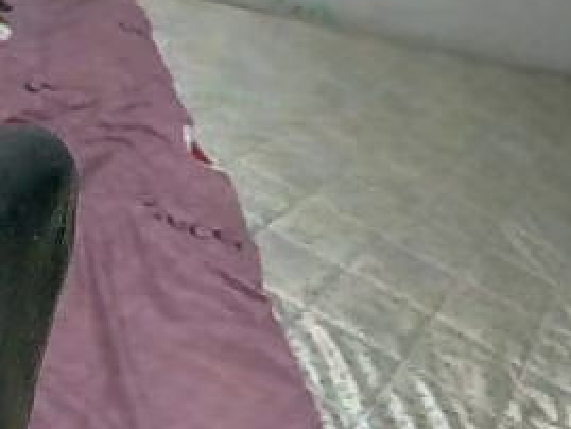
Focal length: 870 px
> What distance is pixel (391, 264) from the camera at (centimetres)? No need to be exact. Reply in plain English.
Measured from the camera, pixel (391, 264) is 93 cm away.
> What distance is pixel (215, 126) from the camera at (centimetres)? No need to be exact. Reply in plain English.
Measured from the camera, pixel (215, 126) is 105 cm away.
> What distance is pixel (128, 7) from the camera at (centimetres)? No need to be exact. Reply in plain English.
Measured from the camera, pixel (128, 7) is 122 cm away.
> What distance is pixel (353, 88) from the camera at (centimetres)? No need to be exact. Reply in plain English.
Measured from the camera, pixel (353, 88) is 133 cm away.
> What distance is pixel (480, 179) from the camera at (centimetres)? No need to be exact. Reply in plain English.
Measured from the camera, pixel (480, 179) is 119 cm away.
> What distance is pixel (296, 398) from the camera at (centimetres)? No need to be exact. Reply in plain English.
Measured from the camera, pixel (296, 398) is 67 cm away.
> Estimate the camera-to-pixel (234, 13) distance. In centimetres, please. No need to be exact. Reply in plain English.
The z-distance from the camera to pixel (234, 13) is 143 cm.
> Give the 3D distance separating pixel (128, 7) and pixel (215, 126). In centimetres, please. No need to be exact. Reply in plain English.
The straight-line distance between pixel (128, 7) and pixel (215, 126) is 29 cm.
